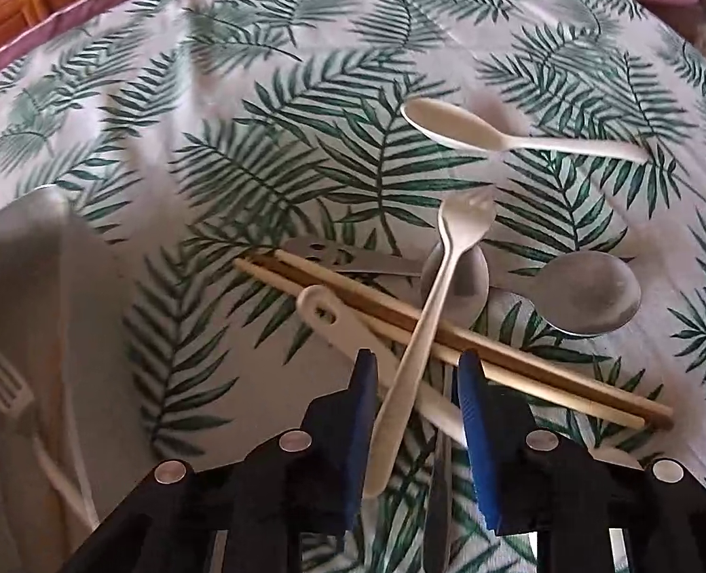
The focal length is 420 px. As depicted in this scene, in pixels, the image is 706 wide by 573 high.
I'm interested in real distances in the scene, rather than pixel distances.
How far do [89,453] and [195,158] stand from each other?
173 millimetres

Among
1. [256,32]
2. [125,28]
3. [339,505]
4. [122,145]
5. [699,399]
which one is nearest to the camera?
[339,505]

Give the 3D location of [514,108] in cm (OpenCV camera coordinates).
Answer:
(9.8, -11.1, 23.0)

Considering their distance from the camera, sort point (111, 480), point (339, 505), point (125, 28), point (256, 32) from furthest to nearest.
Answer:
point (125, 28), point (256, 32), point (111, 480), point (339, 505)

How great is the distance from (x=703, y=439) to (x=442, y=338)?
13.8 centimetres

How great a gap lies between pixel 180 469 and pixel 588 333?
0.521 ft

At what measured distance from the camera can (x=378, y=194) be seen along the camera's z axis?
0.673 feet

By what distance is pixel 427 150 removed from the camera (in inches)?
8.54

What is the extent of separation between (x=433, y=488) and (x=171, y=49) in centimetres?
36.5

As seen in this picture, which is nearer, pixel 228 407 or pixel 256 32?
pixel 228 407

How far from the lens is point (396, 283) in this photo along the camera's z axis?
183mm

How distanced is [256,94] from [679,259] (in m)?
0.277

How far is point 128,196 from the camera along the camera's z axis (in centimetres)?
21.7

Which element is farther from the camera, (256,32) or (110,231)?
(256,32)

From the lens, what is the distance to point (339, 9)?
0.981 feet

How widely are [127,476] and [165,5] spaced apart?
437mm

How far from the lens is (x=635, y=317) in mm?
165

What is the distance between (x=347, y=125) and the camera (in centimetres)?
22.9

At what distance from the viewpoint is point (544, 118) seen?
0.226 meters

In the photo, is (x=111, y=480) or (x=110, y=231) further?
(x=110, y=231)

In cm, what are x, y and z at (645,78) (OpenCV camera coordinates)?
(23.5, -17.1, 24.9)

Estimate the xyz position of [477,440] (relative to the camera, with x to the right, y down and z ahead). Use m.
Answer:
(0.027, 0.035, 0.085)

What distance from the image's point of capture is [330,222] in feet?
0.654
